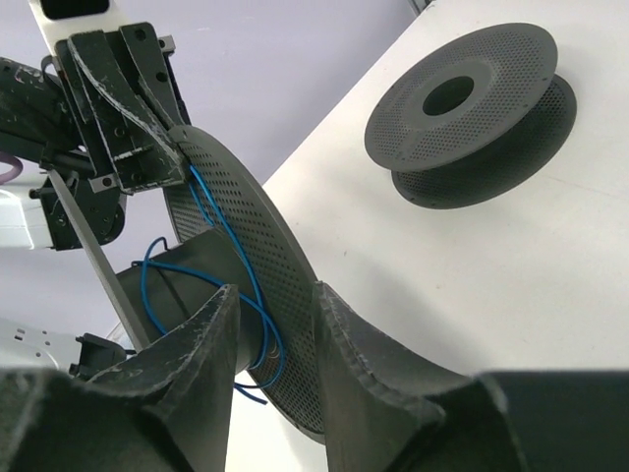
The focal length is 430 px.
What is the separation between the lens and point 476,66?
17.54 inches

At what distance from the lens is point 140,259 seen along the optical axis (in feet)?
2.49

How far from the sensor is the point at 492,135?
37.5 centimetres

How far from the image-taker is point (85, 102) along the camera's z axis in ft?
0.85

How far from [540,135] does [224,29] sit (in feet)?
1.64

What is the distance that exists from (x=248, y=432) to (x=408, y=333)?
0.656 feet

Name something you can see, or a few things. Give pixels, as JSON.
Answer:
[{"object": "blue cable", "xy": [228, 231]}]

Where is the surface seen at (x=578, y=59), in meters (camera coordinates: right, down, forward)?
(0.272, -0.183, 0.462)

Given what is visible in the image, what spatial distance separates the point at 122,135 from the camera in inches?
10.45

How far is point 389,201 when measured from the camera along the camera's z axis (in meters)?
0.51

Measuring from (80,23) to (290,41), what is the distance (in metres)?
0.52

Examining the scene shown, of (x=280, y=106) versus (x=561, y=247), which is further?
(x=280, y=106)

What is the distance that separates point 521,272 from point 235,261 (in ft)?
0.83

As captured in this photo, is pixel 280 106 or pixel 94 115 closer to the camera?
pixel 94 115

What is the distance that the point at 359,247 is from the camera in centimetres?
49.9

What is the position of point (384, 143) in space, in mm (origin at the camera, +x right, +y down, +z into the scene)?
(75, -100, 467)

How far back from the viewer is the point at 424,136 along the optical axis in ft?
1.41

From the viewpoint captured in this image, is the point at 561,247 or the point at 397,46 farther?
the point at 397,46
